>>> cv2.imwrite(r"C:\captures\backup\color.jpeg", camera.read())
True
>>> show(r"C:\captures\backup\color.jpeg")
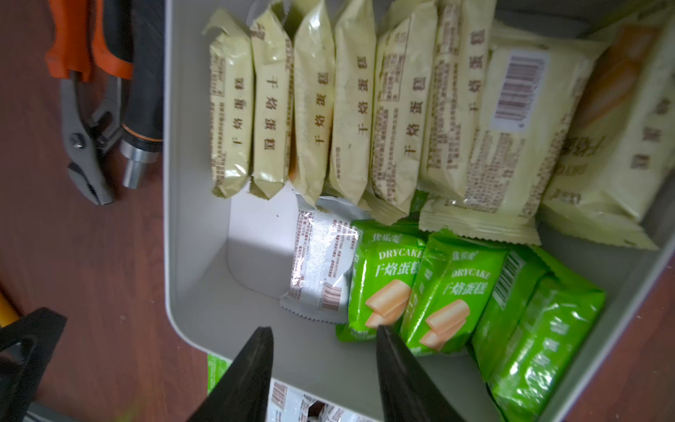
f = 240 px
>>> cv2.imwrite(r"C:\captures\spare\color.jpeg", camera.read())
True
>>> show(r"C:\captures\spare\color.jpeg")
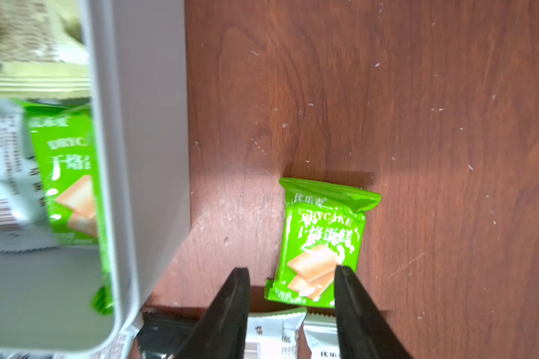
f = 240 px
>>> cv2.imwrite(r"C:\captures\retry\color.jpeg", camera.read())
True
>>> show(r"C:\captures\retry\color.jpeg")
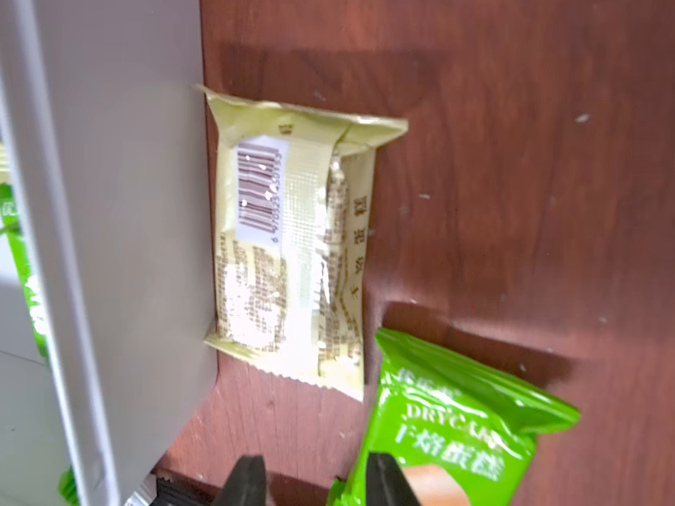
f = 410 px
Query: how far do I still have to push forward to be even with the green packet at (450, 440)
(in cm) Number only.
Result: 1.7
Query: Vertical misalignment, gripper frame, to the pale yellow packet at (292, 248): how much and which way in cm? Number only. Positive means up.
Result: 4.0
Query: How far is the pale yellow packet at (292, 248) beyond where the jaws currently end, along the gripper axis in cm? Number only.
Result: 3.3
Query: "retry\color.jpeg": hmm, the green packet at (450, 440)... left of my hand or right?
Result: right
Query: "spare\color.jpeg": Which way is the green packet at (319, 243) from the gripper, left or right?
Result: right
